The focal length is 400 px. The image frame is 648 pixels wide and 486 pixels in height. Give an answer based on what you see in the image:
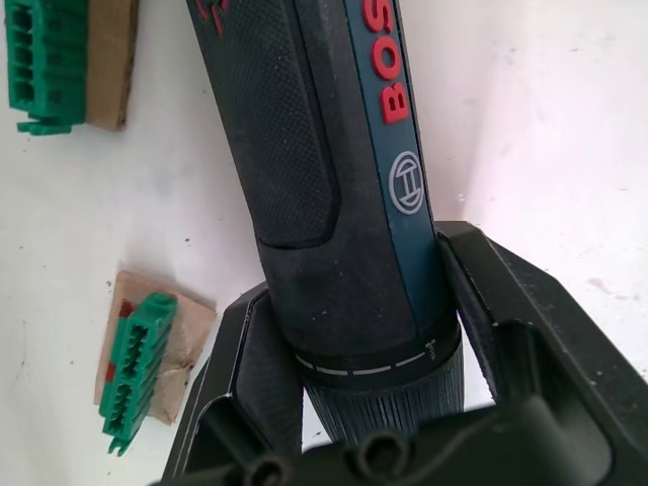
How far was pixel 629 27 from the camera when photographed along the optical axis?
0.09m

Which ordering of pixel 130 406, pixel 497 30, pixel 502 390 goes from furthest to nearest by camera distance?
pixel 130 406 > pixel 497 30 > pixel 502 390

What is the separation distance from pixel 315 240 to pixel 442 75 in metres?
0.06

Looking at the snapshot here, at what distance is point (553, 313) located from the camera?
2.41 inches

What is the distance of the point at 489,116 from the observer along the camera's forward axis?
0.320ft

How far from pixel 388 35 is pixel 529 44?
0.146ft

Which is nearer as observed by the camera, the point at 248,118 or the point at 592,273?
the point at 248,118

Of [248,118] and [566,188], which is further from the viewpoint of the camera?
[566,188]

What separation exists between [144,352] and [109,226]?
42mm

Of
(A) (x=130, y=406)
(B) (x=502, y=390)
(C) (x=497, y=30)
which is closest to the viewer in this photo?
(B) (x=502, y=390)

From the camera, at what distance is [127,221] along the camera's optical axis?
123 millimetres

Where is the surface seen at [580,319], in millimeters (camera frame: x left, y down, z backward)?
(-40, 12, -61)

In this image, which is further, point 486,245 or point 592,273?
point 592,273

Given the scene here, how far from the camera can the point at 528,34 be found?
0.294 ft

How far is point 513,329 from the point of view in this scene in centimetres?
6.0

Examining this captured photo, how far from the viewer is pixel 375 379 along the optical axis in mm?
78

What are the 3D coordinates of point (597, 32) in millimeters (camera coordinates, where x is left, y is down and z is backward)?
(-61, -46, -87)

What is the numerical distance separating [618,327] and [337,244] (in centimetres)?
9.6

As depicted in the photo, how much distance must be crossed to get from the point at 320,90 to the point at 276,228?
0.086ft

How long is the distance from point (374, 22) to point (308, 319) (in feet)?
0.17

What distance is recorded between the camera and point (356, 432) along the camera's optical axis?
8.5cm

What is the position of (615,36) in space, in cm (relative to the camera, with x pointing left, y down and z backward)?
(-6.5, -4.5, -8.7)

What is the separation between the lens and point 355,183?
66 mm
